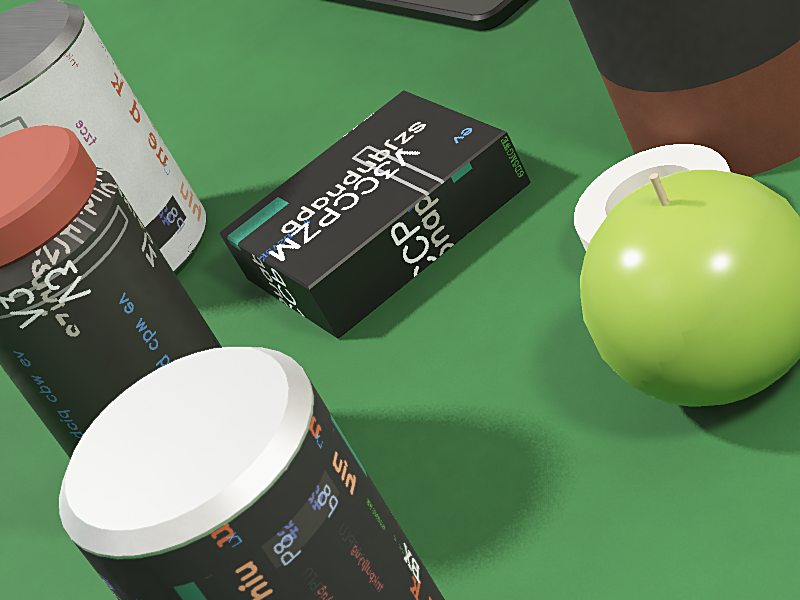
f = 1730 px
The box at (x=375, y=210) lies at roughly 63 cm from the camera.
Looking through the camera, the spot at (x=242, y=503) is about 38 cm away.
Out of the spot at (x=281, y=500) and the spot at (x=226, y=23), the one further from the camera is the spot at (x=226, y=23).
